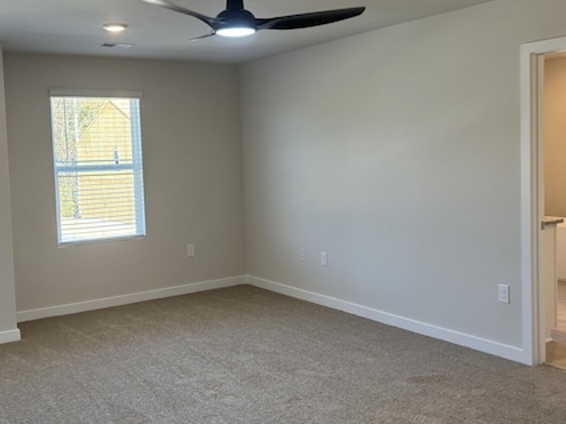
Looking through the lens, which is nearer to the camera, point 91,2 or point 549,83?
point 91,2

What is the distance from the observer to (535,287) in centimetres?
419

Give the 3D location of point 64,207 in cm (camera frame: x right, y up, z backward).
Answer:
(-203, 4, -572)

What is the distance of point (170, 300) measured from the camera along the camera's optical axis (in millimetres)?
6186

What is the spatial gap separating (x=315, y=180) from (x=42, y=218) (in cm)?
253

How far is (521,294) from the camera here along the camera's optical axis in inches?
167

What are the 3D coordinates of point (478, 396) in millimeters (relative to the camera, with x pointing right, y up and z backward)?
(1110, -1054, -3703)

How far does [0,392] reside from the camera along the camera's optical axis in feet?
12.5

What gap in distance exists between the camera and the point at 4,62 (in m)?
5.31

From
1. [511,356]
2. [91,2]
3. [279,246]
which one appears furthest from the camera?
[279,246]

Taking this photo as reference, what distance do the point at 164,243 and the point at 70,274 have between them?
1.01 m

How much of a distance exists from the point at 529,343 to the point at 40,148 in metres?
4.25

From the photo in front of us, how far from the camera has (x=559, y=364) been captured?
424cm

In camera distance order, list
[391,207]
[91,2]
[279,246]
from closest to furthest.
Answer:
1. [91,2]
2. [391,207]
3. [279,246]

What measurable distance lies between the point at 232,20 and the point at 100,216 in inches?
136

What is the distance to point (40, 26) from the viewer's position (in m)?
4.29

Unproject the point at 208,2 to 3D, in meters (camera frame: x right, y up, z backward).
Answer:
(-0.45, 1.29, -3.80)

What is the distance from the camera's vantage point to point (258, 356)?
4459 mm

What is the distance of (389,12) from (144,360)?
2981mm

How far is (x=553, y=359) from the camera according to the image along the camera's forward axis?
4.35m

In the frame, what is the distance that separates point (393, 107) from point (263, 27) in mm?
2178

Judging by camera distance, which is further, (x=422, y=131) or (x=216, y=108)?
(x=216, y=108)

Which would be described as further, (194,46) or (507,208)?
(194,46)
